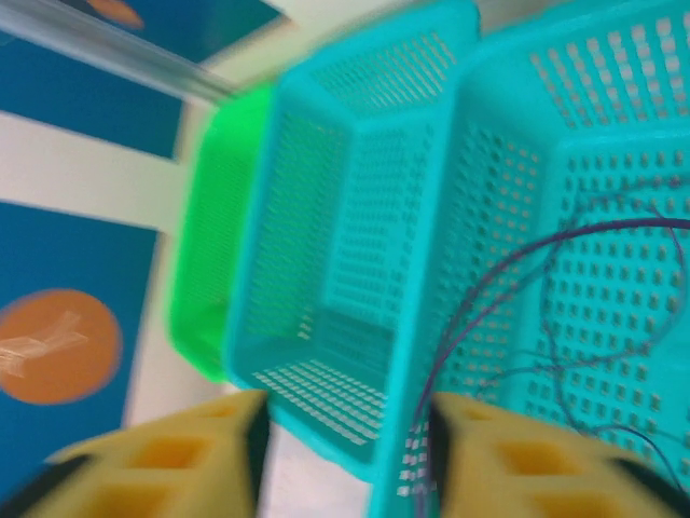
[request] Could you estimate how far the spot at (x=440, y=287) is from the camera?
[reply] 27.7 cm
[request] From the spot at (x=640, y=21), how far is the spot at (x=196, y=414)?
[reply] 25.7 cm
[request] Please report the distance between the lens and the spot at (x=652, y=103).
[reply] 25.0 cm
